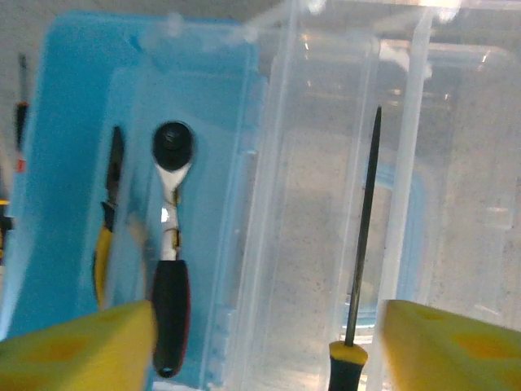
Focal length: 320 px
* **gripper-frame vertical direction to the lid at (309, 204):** Down
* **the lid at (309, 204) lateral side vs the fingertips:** Right
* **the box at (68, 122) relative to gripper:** Left 6.1 inches, up 0.6 inches, forward 7.1 inches
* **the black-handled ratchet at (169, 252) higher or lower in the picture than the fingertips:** Higher
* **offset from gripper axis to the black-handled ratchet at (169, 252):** Left 2.2 inches, down 1.6 inches
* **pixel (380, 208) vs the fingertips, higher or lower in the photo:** Higher
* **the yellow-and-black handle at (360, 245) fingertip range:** 2.9 inches
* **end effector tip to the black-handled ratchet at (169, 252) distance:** 4.4 inches
